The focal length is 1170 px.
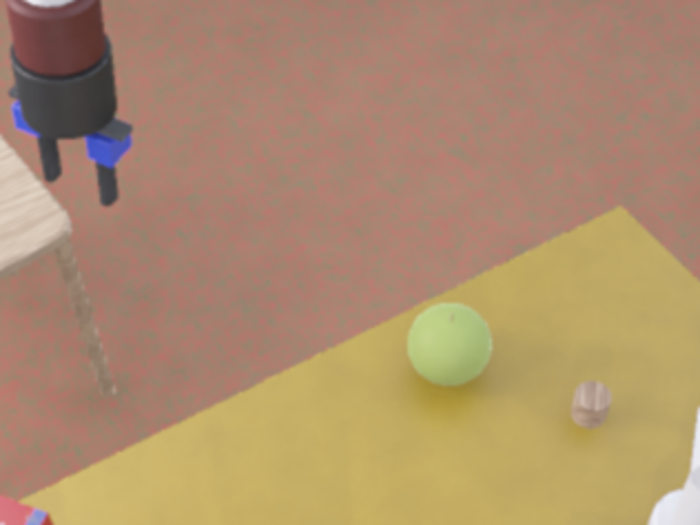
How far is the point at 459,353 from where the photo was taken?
1127 millimetres

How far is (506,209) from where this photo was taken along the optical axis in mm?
2445

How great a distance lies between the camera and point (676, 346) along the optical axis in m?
1.21

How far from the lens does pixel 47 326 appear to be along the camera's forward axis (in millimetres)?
2266

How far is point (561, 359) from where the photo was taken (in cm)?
119.9

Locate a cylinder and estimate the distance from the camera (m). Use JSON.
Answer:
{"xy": [590, 404], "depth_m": 1.126}

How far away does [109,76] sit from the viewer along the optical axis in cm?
82.2
